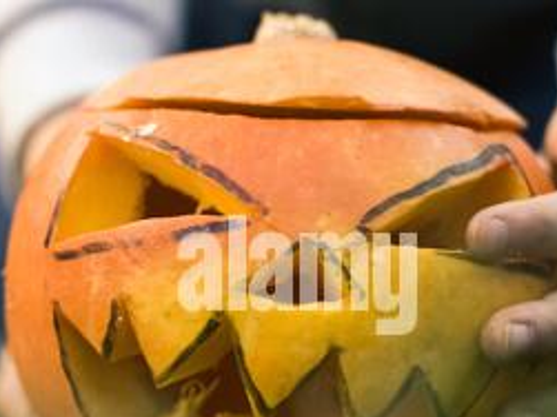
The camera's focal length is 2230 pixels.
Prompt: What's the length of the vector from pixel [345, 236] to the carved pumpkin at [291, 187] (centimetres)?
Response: 2.5

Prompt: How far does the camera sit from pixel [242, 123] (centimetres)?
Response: 75.4

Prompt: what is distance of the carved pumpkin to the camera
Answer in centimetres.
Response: 73.7

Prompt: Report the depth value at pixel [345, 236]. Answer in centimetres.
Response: 73.2

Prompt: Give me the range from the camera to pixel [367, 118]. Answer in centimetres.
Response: 75.9

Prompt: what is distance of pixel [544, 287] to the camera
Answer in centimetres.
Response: 77.3

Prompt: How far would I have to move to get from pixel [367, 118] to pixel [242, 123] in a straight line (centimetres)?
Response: 4.3

